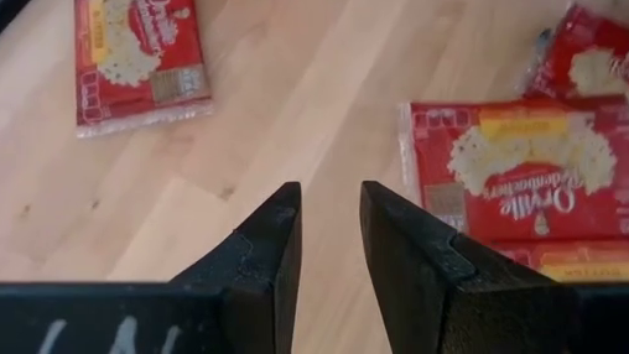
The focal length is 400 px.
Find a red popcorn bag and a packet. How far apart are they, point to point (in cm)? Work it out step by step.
Red popcorn bag: pixel (140, 68), depth ≈ 31.5 cm
Packet: pixel (597, 61), depth ≈ 31.3 cm
Offset across the image ≈ 36.1 cm
Depth offset = 31.5 − 31.3 = 0.2 cm
Total distance = √(offset across the image² + depth offset²) = √(36.1² + 0.2²) = 36.1 cm
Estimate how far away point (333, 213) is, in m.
0.289
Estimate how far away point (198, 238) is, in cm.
28.4
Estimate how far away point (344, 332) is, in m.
0.262
